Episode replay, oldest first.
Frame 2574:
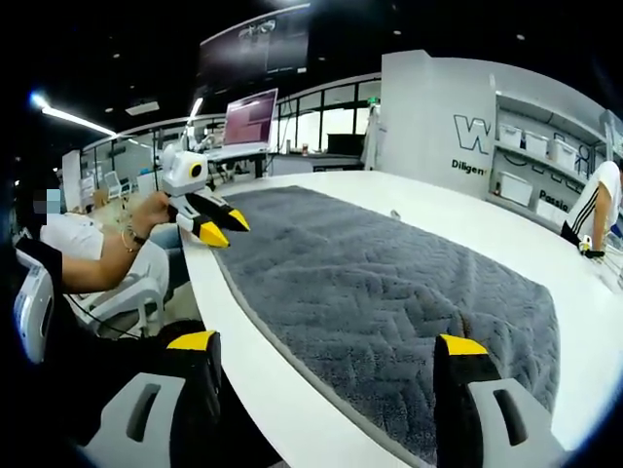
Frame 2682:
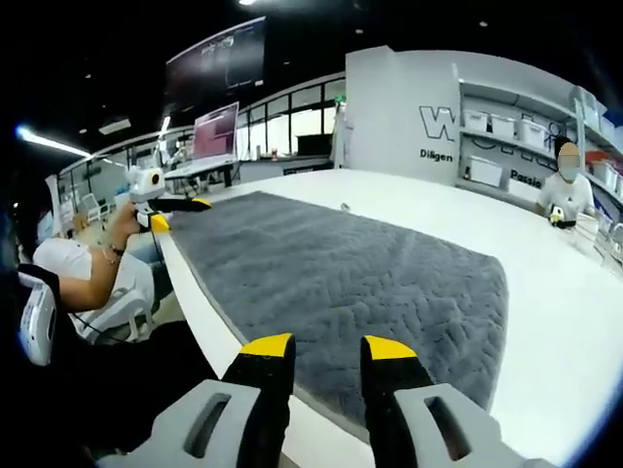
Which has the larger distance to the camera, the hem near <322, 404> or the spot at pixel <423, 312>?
The spot at pixel <423, 312>.
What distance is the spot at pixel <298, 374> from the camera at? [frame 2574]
0.121 m.
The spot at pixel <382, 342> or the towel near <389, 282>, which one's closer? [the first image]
The spot at pixel <382, 342>.
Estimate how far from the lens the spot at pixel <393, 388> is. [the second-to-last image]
0.104 m.
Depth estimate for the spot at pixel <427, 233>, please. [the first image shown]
0.338 m.
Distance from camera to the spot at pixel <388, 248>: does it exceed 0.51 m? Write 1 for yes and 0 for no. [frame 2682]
0
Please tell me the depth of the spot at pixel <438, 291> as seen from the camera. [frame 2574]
0.194 m.
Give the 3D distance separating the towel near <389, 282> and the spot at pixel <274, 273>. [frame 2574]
0.123 m.
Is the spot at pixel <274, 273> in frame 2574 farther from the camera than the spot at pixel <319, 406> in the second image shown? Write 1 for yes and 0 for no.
1
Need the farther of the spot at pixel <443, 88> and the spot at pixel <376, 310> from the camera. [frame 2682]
The spot at pixel <443, 88>.
